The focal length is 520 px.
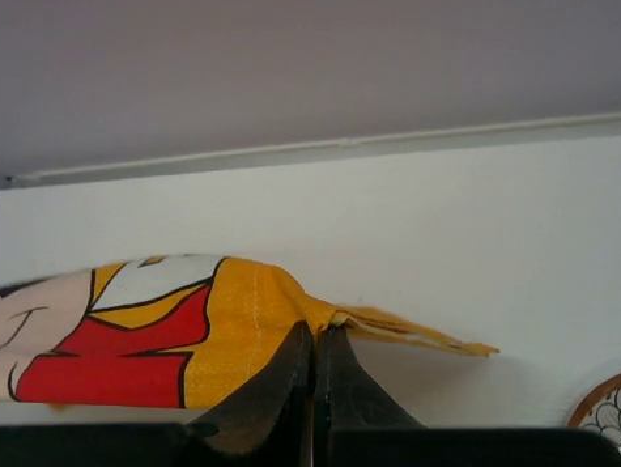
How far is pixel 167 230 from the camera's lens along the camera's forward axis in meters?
0.720

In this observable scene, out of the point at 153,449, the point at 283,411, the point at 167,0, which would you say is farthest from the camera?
the point at 167,0

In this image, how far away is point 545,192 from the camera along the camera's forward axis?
56.3 cm

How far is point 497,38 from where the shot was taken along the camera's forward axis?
51.4 centimetres

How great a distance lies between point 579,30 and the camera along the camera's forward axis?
0.490m

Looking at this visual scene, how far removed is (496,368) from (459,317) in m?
0.064

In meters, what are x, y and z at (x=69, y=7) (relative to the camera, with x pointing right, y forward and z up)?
(-0.247, 0.555, 0.232)

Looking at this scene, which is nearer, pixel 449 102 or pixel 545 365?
pixel 545 365

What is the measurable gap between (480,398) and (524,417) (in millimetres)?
44

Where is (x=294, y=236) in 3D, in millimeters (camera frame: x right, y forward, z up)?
(-19, 646, -4)

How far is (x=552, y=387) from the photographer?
1.541ft

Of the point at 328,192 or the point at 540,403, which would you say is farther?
the point at 328,192

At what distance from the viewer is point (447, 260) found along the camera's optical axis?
564mm

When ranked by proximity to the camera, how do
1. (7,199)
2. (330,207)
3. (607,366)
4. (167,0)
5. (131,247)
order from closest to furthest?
(607,366) < (167,0) < (330,207) < (131,247) < (7,199)

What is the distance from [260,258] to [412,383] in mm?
244

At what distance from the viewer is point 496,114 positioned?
0.615 meters

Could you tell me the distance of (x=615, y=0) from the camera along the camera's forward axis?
17.95 inches

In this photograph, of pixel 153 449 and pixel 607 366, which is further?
pixel 607 366

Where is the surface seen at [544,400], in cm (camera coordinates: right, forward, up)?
(22.1, 46.7, -15.8)

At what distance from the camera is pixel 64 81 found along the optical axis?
0.669 m

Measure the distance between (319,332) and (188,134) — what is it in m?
0.657

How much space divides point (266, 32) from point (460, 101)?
234 millimetres

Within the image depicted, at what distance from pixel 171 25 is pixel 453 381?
46.9 cm
